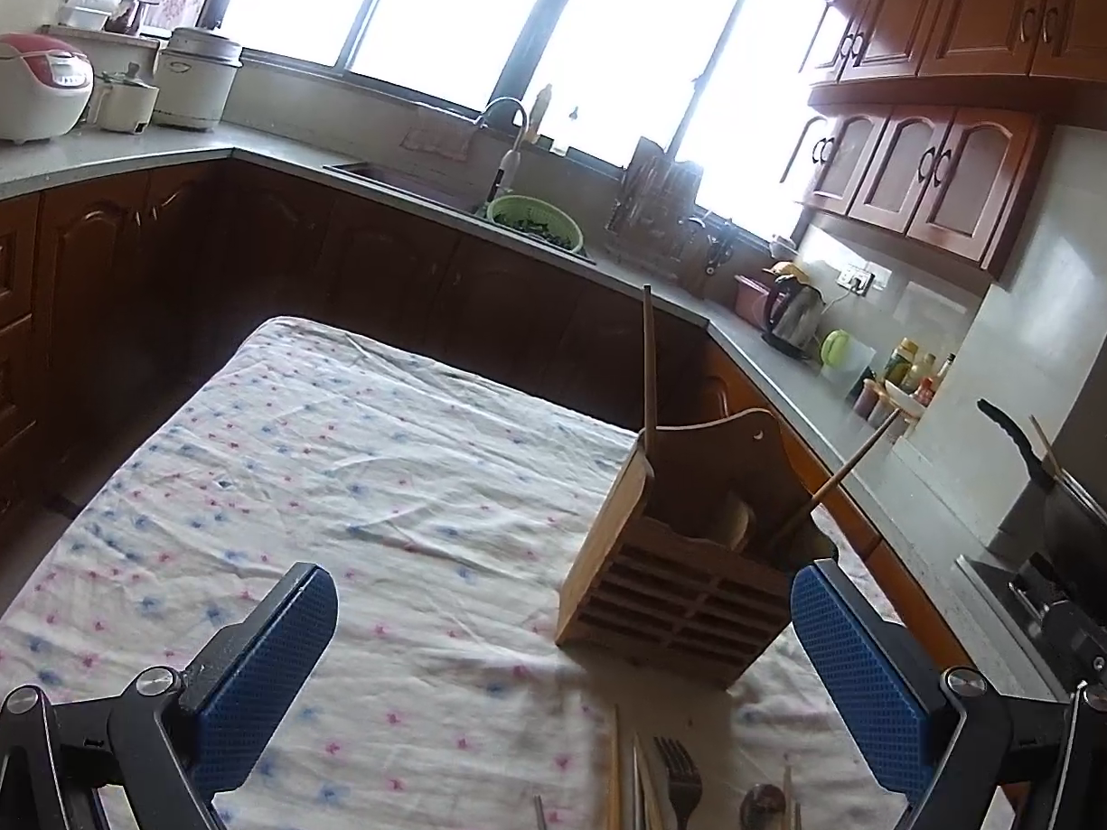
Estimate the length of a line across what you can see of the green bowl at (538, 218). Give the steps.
Physical size: about 30.5 cm
Opposite edges: (492, 201), (583, 237)
Size in the image = sqrt((583 - 492)^2 + (237 - 201)^2) = 98 px
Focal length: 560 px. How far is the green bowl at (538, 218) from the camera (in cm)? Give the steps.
Depth = focal length * physical size / size in the image = 560 * 30.5 / 98 = 174.3 cm
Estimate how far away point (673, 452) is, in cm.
35.8
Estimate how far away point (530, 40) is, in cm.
178.5
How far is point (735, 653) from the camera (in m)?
0.35
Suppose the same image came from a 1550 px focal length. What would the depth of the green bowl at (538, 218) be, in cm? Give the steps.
Depth = focal length * physical size / size in the image = 1550 * 30.5 / 98 = 482.4 cm
